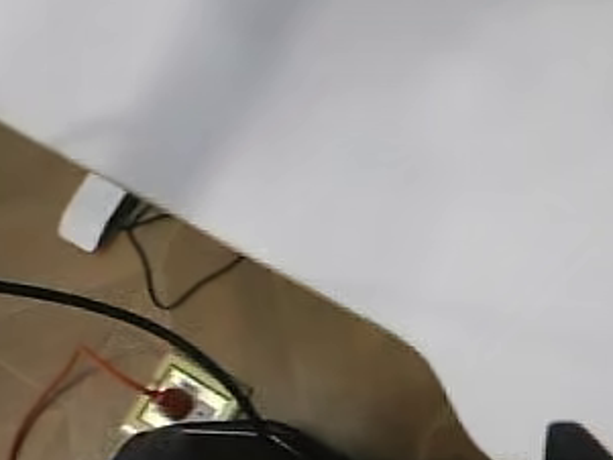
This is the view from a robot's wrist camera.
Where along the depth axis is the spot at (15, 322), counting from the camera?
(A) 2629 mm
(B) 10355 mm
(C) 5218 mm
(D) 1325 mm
D
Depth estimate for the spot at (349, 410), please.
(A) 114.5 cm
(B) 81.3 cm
A
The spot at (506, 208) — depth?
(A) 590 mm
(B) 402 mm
B
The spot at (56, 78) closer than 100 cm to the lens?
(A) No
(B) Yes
B
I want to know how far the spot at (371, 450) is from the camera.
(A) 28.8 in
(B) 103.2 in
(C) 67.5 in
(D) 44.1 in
D
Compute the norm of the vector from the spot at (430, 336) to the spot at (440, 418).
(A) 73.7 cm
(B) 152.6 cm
A
